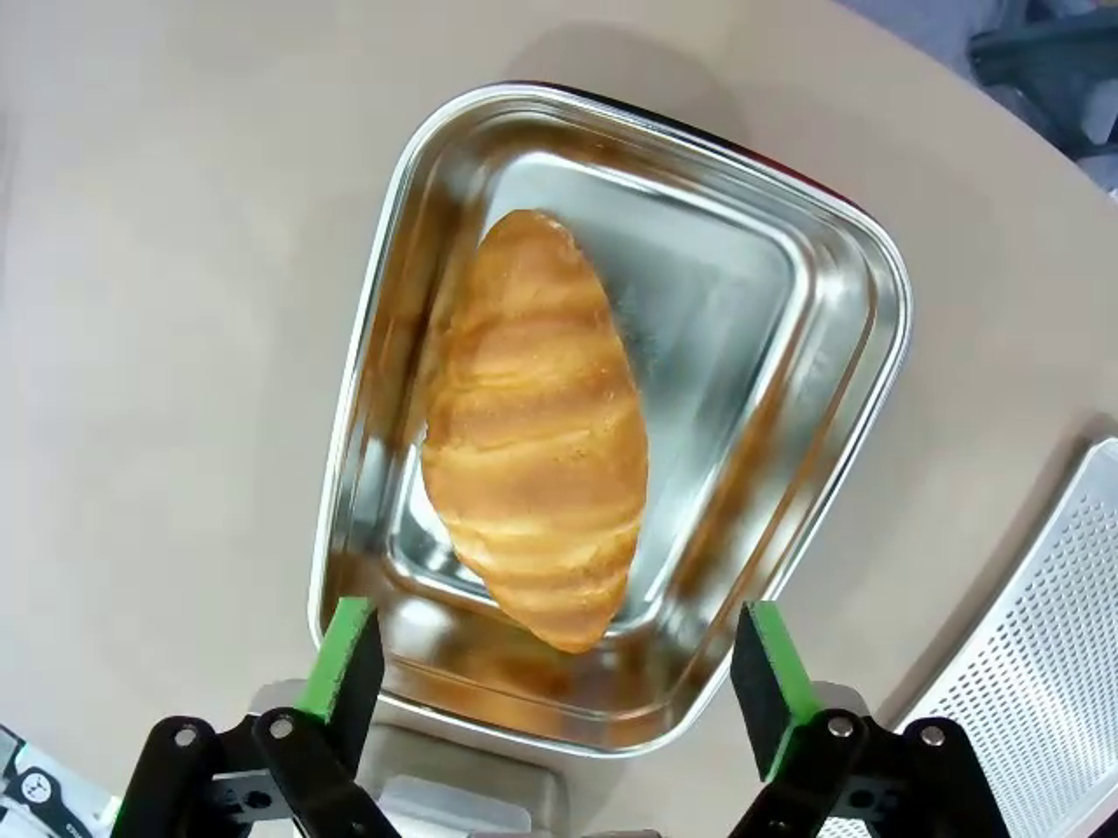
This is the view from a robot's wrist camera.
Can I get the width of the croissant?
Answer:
6.3 cm
